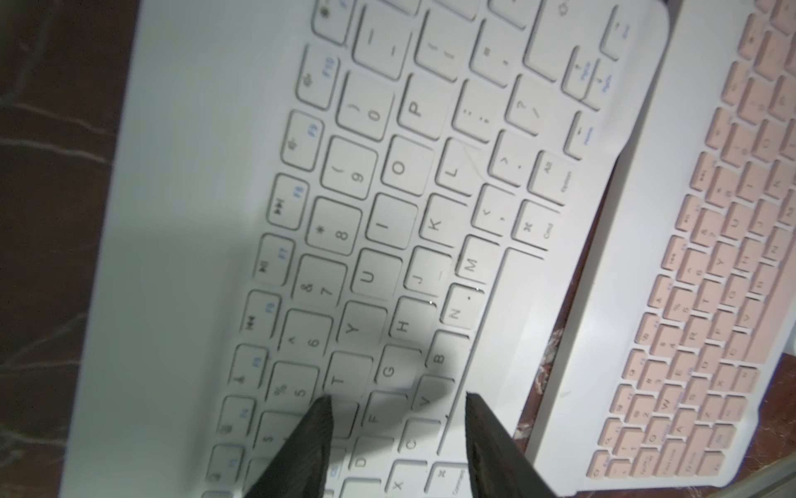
> What is the depth gap between the gripper fingertips and the white keyboard near (387, 215), along the approach direction only? Tell me briefly.
Close to 1.6 cm.
> Sideways distance, fingertips to the white keyboard near (387, 215)? Tell me briefly.
It's 0.3 cm to the left.
